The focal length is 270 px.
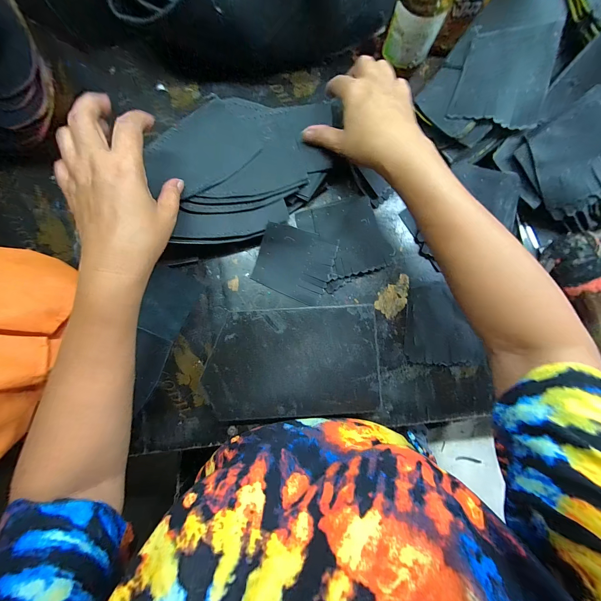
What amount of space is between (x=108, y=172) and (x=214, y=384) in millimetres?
236

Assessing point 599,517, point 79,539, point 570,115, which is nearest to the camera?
point 599,517

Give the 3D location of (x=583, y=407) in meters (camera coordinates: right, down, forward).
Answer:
(0.191, 0.073, 0.179)

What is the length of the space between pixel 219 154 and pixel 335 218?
161 mm

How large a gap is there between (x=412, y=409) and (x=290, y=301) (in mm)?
208

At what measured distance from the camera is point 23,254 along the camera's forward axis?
0.30m

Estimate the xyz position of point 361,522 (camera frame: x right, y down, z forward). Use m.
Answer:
(0.042, 0.152, 0.182)

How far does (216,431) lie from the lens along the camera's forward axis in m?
0.34

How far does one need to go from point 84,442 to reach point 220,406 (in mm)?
128

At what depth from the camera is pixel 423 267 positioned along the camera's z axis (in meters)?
0.35

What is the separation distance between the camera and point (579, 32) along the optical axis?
0.28 m

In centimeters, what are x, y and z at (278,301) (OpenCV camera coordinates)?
(-2.9, 0.1, 34.8)

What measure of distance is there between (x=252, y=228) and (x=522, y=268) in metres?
0.27

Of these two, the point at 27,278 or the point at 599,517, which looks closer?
the point at 599,517

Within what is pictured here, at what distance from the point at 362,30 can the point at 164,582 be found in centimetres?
56.5

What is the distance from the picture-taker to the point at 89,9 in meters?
0.33

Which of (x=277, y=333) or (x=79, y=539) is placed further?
(x=277, y=333)

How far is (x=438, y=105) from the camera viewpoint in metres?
0.32

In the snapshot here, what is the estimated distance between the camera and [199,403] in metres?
0.34

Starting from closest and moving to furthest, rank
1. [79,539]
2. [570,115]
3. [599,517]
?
[599,517] → [79,539] → [570,115]

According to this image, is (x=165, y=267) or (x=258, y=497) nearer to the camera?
(x=258, y=497)

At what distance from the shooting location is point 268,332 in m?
0.32

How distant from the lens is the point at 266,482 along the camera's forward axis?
0.733 ft
